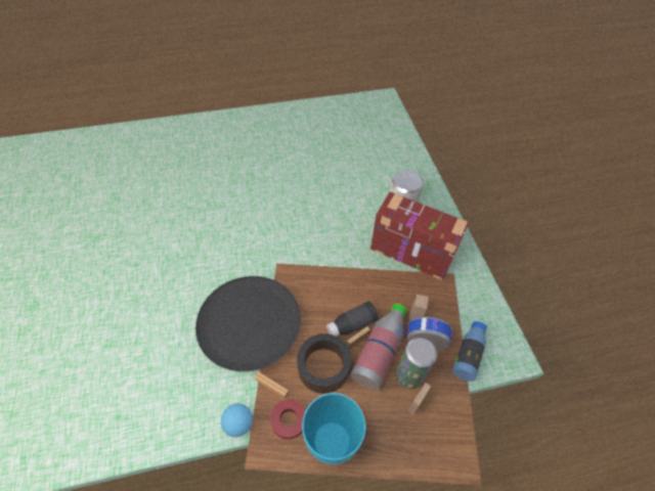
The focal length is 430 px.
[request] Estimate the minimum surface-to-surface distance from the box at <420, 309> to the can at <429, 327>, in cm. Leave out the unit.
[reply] 1.3
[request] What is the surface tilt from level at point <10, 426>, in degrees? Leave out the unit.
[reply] 0
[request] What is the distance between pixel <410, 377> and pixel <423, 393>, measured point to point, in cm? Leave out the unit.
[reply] 3.4
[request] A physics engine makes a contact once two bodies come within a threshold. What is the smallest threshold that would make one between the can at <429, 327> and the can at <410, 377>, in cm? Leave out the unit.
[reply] 3.5
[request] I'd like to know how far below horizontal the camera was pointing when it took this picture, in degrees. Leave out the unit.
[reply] 55
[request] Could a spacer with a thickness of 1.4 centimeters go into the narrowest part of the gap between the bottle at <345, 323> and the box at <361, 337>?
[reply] Nope.
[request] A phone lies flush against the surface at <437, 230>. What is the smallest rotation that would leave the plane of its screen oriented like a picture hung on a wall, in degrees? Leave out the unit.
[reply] 90
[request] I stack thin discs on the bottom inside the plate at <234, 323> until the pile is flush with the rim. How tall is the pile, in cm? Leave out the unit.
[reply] 1.5
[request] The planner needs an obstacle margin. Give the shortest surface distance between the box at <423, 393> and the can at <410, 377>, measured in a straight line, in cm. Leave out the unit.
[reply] 1.0
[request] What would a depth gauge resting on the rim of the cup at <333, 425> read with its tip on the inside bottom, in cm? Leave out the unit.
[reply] 12.1
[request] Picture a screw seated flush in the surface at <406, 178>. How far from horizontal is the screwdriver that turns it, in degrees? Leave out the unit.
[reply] 90
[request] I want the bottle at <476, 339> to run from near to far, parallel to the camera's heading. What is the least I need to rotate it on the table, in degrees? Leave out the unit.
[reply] 25
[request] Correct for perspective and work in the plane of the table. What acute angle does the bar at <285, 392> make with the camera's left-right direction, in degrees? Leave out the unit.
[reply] 31
